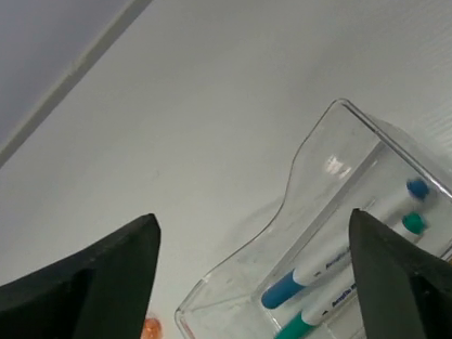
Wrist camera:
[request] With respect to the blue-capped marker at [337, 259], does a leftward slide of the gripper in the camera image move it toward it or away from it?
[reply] away from it
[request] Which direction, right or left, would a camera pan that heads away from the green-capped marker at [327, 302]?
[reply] left
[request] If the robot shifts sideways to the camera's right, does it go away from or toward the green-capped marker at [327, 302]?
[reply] toward
